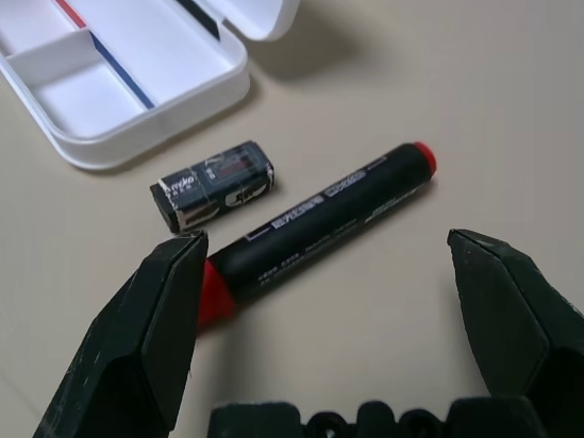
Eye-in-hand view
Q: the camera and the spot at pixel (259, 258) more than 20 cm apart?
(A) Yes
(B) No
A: (B) No
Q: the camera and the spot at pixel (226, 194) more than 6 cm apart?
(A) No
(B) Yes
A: (B) Yes
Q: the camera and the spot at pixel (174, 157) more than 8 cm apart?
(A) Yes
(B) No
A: (A) Yes
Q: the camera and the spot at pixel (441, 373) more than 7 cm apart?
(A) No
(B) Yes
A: (B) Yes
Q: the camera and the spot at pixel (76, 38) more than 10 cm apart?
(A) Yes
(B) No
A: (A) Yes
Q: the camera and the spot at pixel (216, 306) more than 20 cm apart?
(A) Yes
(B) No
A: (B) No
